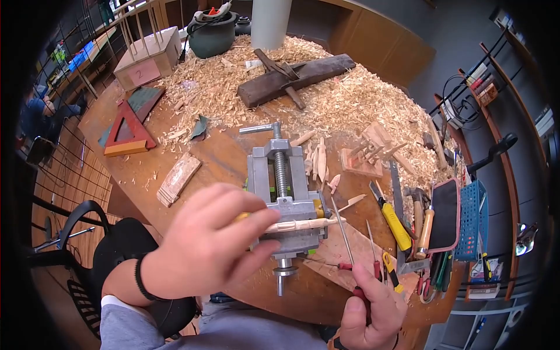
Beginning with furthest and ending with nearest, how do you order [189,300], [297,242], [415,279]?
[189,300], [415,279], [297,242]

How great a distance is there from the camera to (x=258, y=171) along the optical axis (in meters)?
0.25

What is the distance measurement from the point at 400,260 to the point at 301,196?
12.35 inches

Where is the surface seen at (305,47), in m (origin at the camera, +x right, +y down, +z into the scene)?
(0.063, -0.412, 0.471)

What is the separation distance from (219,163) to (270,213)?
237 millimetres

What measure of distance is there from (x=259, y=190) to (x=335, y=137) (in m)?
0.26

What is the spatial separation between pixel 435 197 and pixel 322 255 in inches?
14.53

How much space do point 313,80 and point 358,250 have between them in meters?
0.47

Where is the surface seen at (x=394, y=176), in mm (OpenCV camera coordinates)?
(285, 4, 412)

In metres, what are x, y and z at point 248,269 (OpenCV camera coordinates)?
(-0.035, 0.087, 0.147)

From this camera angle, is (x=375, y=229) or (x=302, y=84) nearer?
(x=375, y=229)

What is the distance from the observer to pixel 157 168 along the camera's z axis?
324 mm

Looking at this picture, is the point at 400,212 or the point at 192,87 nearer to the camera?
the point at 400,212

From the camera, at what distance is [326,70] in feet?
1.49

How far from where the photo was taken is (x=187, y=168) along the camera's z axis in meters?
0.33

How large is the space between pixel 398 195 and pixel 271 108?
39.1 centimetres

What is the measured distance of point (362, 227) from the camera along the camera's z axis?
35.6 cm

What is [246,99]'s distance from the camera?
1.243 ft

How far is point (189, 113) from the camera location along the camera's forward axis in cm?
37.6

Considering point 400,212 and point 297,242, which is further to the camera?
point 400,212

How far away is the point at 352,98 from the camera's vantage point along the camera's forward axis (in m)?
0.44

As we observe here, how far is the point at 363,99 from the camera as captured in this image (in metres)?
0.47

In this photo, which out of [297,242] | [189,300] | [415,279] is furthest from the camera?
[189,300]
